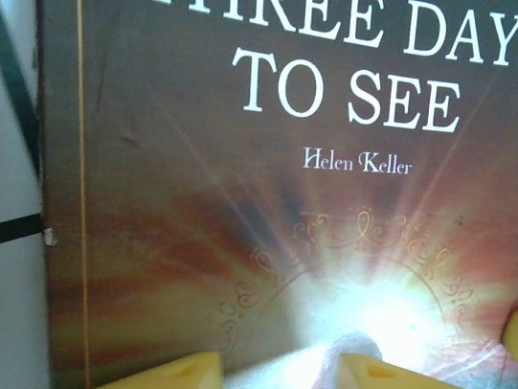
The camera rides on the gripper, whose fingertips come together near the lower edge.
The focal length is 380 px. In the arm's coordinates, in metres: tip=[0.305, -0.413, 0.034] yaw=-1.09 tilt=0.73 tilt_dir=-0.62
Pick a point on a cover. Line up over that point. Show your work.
Cover: at (257, 221)
Where the gripper would land: (264, 360)
Offset right in the picture ~ -0.003 m
Offset up in the picture ~ 0.036 m
Picture right, in the arm's axes = (cos(yaw), sin(yaw)) = (cos(-1.09), sin(-1.09)) = (0.462, -0.887)
Picture up, in the arm's axes = (-sin(yaw), cos(yaw)) = (0.887, 0.462)
Move = offset right * picture right + offset up * picture up = -0.003 * (0.462, -0.887) + 0.036 * (0.887, 0.462) = (0.031, 0.019) m
Goal = tip + move = (0.305, -0.413) + (0.031, 0.019) = (0.336, -0.394) m
Distance to move = sqrt(0.031**2 + 0.019**2) = 0.036 m
Lined up already (within 0.02 m)? 0.036 >= 0.02, so no
